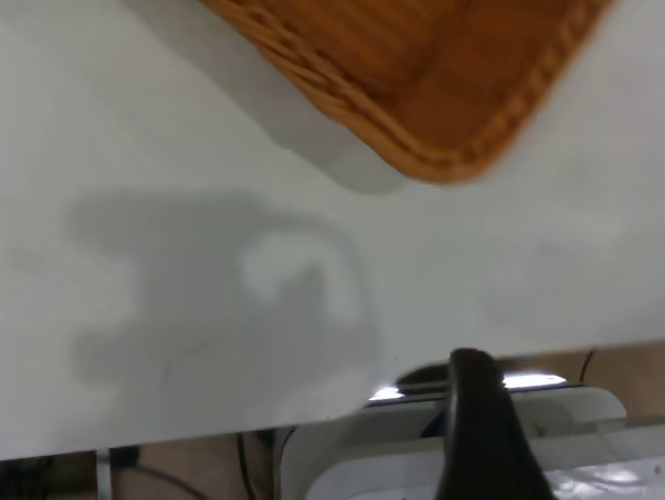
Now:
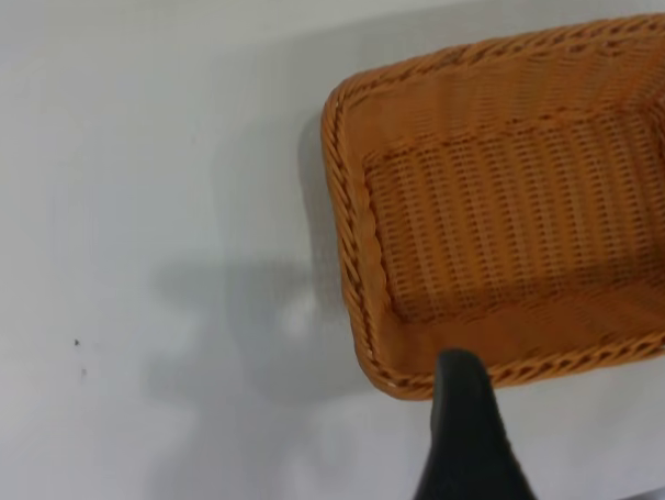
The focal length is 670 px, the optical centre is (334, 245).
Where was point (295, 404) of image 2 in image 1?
[246, 144]
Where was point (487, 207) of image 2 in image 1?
out of view
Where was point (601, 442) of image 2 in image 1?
[609, 269]
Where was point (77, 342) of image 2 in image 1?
out of view
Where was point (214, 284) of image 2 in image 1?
out of view
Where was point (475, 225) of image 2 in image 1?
out of view
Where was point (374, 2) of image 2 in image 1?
out of view
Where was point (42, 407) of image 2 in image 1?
out of view
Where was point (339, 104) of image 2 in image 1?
out of view
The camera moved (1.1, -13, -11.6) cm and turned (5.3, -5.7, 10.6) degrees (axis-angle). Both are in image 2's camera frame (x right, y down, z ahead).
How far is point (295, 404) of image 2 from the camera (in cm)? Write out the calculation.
Same point in image 1: (246, 144)
Lens distortion: small
With the camera's turn undone = (246, 144) rotated by (-5.3, 5.7, -10.6) degrees = (302, 218)
Disparity in y = 218 − 404 = -186 px
Pixels from centre = 218 − 245 = -27 px
Depth = (focal length × move down − pixels from centre × move ahead) / disparity = (670 × (-13) − (-27) × (-11.6)) / (-186) = (-8710 − 313.2) / (-186) = -9023.2 / (-186) = 48.5 cm
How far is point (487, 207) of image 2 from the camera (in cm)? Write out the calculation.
Same point in image 1: out of view, so can't triangulate
Estimated depth ≈ 49.8 cm
